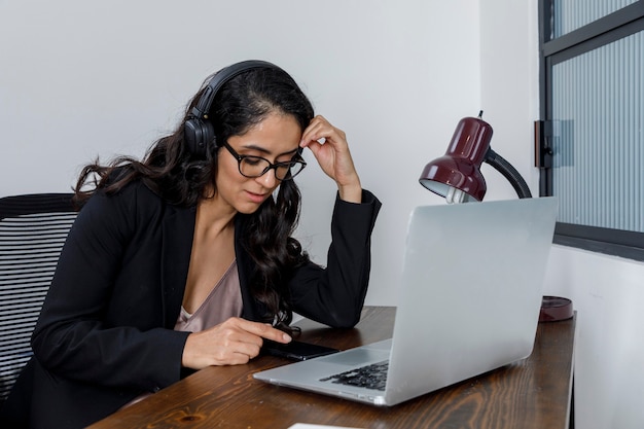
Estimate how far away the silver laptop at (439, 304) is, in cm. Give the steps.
Edge pixels: (253, 376), (544, 273)
Physical span ~ 37.0 cm
Apparent span = sqrt((544 - 253)**2 + (376 - 273)**2) = 309 px
Focal length ~ 740 px
Depth = focal length * physical span / apparent span = 740 * 37.0 / 309 = 88.6 cm
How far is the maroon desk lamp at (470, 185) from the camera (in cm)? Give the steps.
Edge pixels: (454, 130), (571, 319)
Physical span ~ 35.9 cm
Apparent span = sqrt((571 - 454)**2 + (319 - 130)**2) = 222 px
Depth = focal length * physical span / apparent span = 740 * 35.9 / 222 = 119.7 cm
